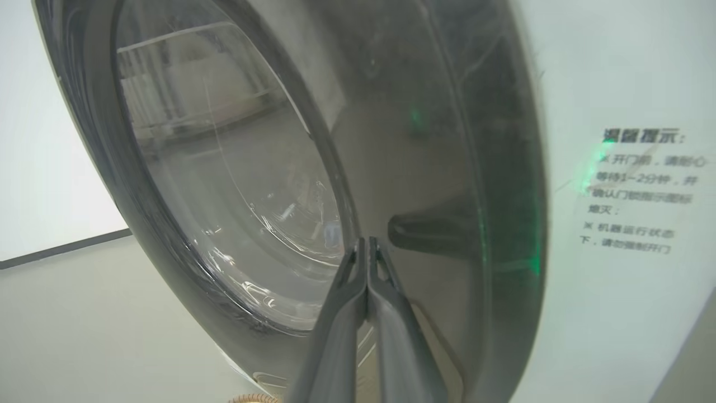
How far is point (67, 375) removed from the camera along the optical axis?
62.4 cm

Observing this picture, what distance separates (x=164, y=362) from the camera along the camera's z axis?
2.064ft

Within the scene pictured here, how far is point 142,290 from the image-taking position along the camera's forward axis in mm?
886

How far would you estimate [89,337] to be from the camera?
73.8 cm

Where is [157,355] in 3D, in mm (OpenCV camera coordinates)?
(-489, 377, 650)

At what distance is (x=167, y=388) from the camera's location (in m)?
0.565

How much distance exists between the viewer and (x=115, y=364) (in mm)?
641

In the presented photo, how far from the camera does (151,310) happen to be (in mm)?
807

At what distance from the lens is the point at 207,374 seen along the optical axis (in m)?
0.585

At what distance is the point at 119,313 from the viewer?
806 mm

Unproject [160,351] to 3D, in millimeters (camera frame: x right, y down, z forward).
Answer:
(-488, 373, 661)
